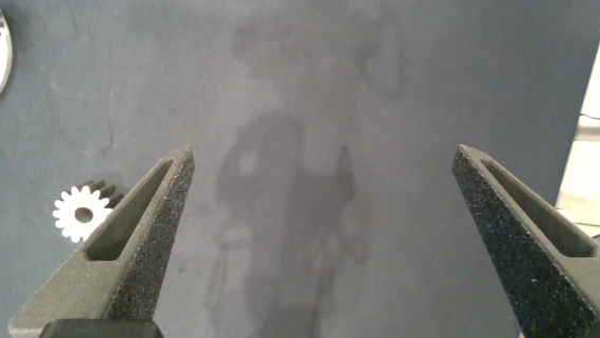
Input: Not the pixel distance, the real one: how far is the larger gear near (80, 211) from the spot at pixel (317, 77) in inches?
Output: 10 inches
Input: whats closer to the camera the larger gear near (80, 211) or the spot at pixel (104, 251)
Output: the spot at pixel (104, 251)
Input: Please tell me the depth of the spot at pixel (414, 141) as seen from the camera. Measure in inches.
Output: 13 inches
